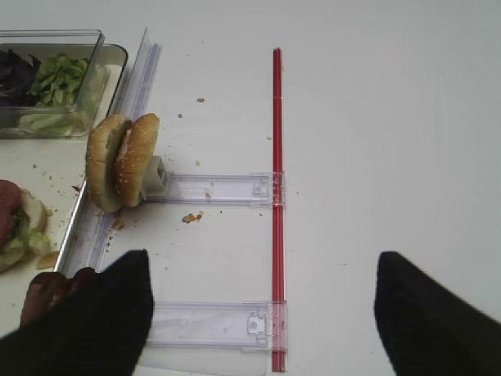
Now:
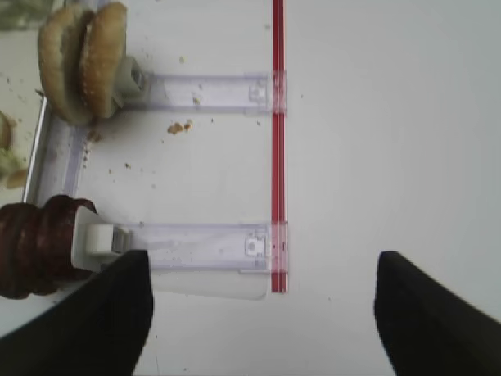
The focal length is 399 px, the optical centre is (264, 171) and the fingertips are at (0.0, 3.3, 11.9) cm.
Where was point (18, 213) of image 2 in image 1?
[52, 279]
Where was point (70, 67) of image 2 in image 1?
[110, 162]
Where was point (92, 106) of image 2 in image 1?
[123, 195]
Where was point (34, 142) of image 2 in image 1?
[69, 222]
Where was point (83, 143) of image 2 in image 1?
[108, 231]
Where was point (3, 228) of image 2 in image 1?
[39, 289]
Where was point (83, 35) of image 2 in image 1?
[122, 138]
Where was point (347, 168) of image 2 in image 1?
[339, 253]
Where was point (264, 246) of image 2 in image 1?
[265, 324]
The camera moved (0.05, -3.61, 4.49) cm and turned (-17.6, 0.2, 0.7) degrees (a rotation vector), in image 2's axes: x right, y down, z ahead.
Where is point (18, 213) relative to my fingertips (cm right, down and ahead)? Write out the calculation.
Match in image 1: (52, 279)
Lens distortion: small
With the camera's turn undone = (52, 279) rotated by (17.6, -0.2, -0.7) degrees = (58, 156)
Disparity in y = 156 − 213 = -57 px
Pixels from centre = 156 − 171 = -15 px
Depth = (focal length × move down − pixels from centre × move ahead) ÷ disparity = (399 × (-3.61) − (-15) × 4.49) ÷ (-57) = (-1440.39 − (-67.35)) ÷ (-57) = -1373.04 ÷ (-57) = 24.1 cm
Right of the camera ≈ -14.7 cm
Down from the camera ≈ 2.5 cm
From the fingertips = (right, down, depth) − fingertips = (-14.7, 2.5, 24.1) − (0.0, 3.3, 11.9) = (-14.7, -0.8, 12.2) cm
Between the fingers? no
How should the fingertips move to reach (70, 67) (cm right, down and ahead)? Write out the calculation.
Match in image 1: (110, 162)
Lens distortion: small
With the camera's turn undone = (110, 162) rotated by (17.6, -0.2, -0.7) degrees = (99, 36)
Disparity in y = 36 − 67 = -31 px
Pixels from centre = 36 − 171 = -135 px
Depth = (focal length × move down − pixels from centre × move ahead) ÷ disparity = (399 × (-3.61) − (-135) × 4.49) ÷ (-31) = (-1440.39 − (-606.15)) ÷ (-31) = -834.24 ÷ (-31) = 26.9 cm
Right of the camera ≈ -12.9 cm
Down from the camera ≈ -6.9 cm
From the fingertips = (right, down, depth) − fingertips = (-12.9, -6.9, 26.9) − (0.0, 3.3, 11.9) = (-12.9, -10.2, 15.0) cm
Between the fingers? no
